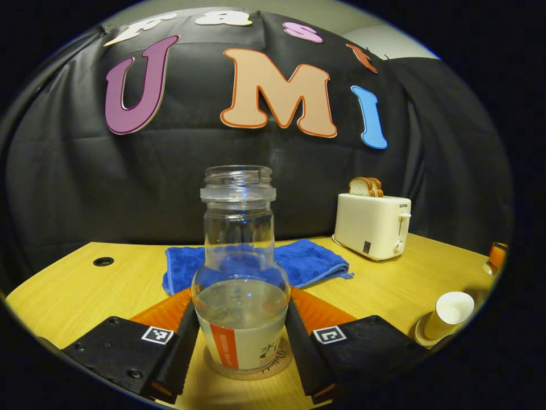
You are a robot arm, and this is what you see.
Given the towel seen at <305, 262> and the point at <248, 240>, return the one farther from the camera.
the towel seen at <305, 262>
Does the camera see the point at <225, 331> from a shorter distance than the point at <242, 91>?
yes
So how far away from us is the point at <119, 127> in this picture? No need to be exact.
~29 cm
